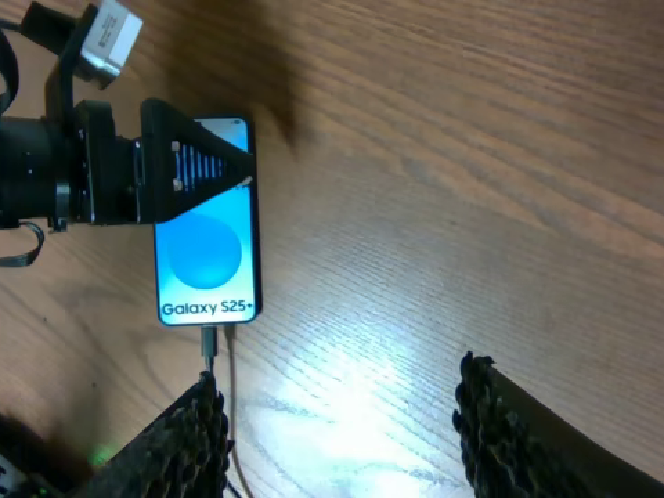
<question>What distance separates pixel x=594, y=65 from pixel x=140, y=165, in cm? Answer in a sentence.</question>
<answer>A string stretched from pixel x=594, y=65 to pixel x=140, y=165 would measure 26.4 centimeters.</answer>
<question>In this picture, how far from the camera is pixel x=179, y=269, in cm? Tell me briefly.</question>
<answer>The picture puts pixel x=179, y=269 at a depth of 33.4 centimeters.</answer>
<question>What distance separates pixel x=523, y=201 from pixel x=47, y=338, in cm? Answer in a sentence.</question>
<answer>Pixel x=47, y=338 lies at a distance from pixel x=523, y=201 of about 44.9 centimeters.</answer>
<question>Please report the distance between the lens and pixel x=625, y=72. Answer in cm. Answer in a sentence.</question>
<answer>Relative to the camera, pixel x=625, y=72 sits at a depth of 25.6 centimeters.</answer>
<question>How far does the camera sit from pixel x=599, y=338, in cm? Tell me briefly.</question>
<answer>Pixel x=599, y=338 appears at a camera distance of 27.0 centimeters.</answer>
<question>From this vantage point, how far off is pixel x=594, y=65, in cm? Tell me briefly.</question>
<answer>Pixel x=594, y=65 is at a depth of 26.1 centimeters.</answer>
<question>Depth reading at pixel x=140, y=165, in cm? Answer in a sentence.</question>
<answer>From the viewpoint of this photo, pixel x=140, y=165 is 23.6 centimeters away.</answer>
